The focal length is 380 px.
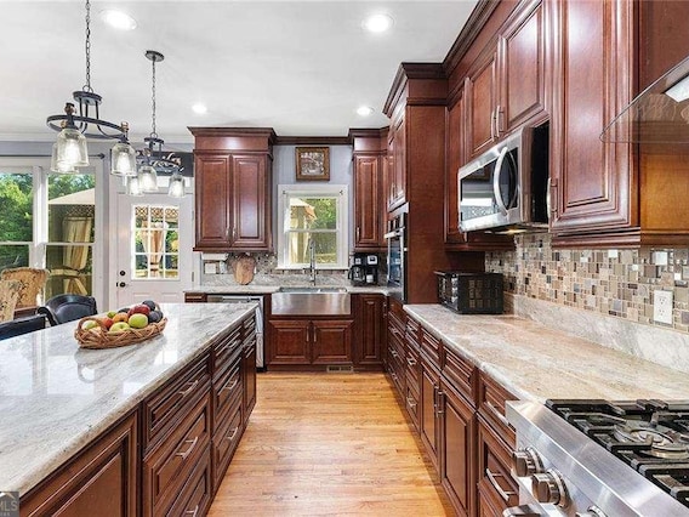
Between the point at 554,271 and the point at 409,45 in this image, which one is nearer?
the point at 554,271

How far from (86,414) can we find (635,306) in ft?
6.31

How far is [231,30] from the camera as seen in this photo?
8.11ft

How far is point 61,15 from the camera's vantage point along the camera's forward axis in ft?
7.45

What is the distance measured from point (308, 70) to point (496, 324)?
2.36 meters

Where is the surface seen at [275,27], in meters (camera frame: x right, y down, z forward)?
(-0.45, -1.49, 2.45)

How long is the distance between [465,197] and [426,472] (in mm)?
1688

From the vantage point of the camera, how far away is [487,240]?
2.58 metres

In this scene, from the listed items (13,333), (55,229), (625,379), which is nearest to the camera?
(625,379)

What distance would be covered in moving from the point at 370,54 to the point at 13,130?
447cm

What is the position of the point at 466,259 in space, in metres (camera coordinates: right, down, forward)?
(0.96, 0.01, 3.07)

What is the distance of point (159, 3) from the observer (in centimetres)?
219

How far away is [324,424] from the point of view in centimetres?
289

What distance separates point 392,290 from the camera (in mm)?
3602

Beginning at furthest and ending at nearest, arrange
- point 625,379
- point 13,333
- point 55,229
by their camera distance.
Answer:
1. point 55,229
2. point 13,333
3. point 625,379

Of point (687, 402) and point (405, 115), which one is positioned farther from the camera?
point (405, 115)

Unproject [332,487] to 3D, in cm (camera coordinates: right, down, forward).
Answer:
(-7, 127, 212)

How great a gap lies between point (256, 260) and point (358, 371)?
6.06 feet

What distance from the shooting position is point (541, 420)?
98 centimetres

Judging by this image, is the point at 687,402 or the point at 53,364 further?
the point at 53,364

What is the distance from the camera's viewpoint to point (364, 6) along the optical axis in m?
2.27

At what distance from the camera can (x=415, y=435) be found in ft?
8.94

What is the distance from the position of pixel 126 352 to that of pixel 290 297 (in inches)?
103
